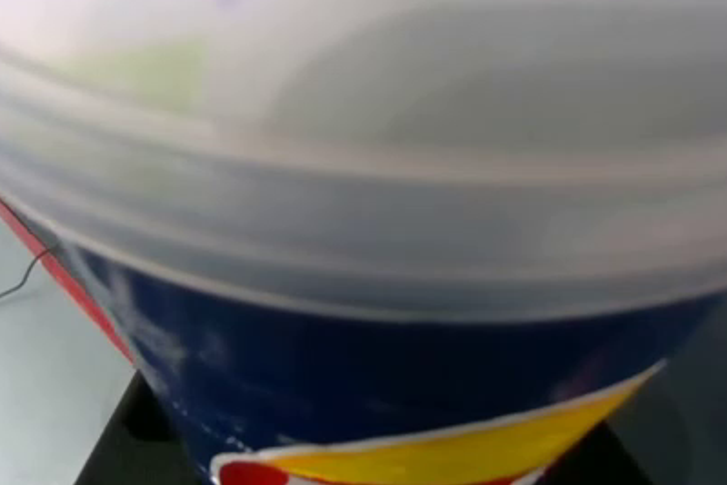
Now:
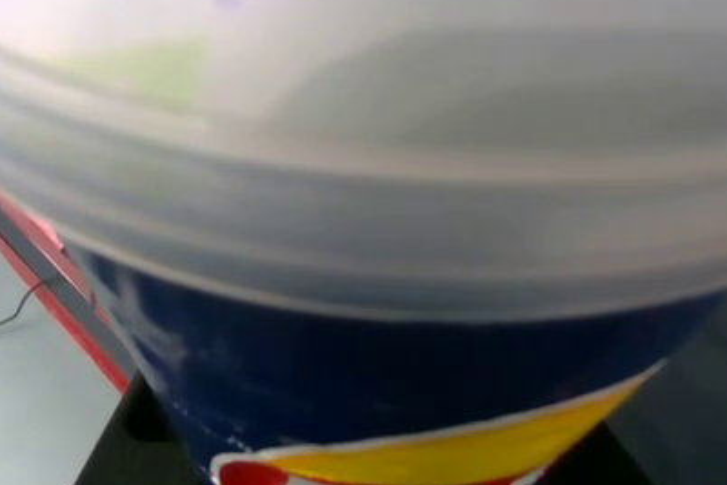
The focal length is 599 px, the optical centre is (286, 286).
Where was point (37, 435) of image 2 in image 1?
[47, 402]
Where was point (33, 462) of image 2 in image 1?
[44, 429]
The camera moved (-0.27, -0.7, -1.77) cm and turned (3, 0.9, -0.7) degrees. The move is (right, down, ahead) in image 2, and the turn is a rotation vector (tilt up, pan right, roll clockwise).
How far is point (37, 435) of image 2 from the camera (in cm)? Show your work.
Same point in image 1: (47, 402)
Lens distortion: small
Corrected for the turn = (47, 402) rotated by (-3, -0.9, 0.7) degrees = (32, 433)
Shift in x = 32 - 37 = -5 px, too small to triangulate
Depth by eye ≈ 128.6 cm
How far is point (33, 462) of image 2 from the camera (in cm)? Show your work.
Same point in image 1: (44, 429)
Lens distortion: small
Corrected for the turn = (44, 429) rotated by (-3, -0.9, 0.7) degrees = (28, 461)
Shift in x = 28 - 33 = -5 px, too small to triangulate
Depth by eye ≈ 125.8 cm
